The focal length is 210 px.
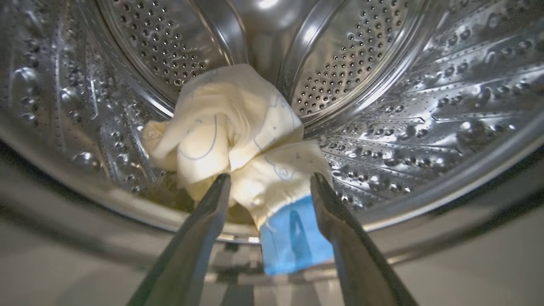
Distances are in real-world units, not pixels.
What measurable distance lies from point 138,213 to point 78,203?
0.036 metres

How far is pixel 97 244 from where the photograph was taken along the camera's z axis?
119 mm

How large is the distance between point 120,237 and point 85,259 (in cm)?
2.4

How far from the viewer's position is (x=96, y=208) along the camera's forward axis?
5.30 inches

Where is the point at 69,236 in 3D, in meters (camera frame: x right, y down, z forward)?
(-0.114, 0.049, 0.111)

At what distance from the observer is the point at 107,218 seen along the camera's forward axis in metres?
0.135

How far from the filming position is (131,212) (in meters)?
0.144

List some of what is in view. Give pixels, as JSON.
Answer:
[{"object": "washing machine", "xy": [425, 106]}]

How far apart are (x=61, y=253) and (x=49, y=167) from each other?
57mm

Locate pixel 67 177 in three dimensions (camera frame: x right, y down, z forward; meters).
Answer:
(-0.132, 0.018, 0.128)

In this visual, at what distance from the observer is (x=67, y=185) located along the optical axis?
12.8 centimetres

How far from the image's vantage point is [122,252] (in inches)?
4.90

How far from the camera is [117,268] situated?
115 mm

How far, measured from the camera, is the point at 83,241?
114mm
